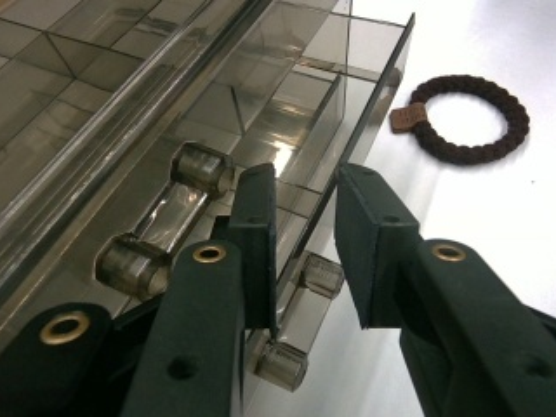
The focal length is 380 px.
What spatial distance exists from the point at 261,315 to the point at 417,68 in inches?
7.63

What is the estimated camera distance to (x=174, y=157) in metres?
0.080

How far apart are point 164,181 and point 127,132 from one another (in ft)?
0.049

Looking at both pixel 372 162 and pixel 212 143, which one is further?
pixel 372 162

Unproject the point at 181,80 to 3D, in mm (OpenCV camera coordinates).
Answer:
(-19, -25, 74)

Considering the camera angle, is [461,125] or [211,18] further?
[461,125]

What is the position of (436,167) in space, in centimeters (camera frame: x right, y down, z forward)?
(7.7, -2.0, 18.3)

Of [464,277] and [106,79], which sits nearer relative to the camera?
[464,277]

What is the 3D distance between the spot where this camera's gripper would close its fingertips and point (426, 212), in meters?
0.081

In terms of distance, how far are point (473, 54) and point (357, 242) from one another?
19.5 centimetres

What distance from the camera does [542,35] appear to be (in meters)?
0.227

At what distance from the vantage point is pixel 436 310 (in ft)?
0.200

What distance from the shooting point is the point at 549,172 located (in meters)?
0.176

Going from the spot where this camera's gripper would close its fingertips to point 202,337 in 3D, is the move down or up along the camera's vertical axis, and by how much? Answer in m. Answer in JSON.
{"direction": "down", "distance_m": 0.016}

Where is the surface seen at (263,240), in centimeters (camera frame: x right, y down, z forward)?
(-0.3, 0.7, 7.7)

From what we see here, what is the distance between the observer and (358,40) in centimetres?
15.5

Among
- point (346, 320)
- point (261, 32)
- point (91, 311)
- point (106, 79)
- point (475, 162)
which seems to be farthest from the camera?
point (475, 162)

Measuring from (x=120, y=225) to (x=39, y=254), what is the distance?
16 mm

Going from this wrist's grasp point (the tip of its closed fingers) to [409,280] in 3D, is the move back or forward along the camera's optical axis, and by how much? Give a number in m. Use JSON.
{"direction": "back", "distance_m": 0.039}

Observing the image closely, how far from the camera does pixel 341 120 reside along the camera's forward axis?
19.7cm

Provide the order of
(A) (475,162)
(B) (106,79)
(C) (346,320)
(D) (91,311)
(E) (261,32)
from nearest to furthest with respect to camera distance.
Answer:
(D) (91,311) < (E) (261,32) < (B) (106,79) < (C) (346,320) < (A) (475,162)

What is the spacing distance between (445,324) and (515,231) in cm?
13.0

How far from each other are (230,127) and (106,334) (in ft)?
0.191

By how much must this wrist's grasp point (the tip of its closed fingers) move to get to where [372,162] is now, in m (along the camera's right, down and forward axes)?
(0.037, -0.025, 0.076)

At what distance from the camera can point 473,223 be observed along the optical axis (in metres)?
0.166

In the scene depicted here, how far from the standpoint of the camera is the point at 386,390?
13.5 cm

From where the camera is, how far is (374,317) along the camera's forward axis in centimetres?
8.2
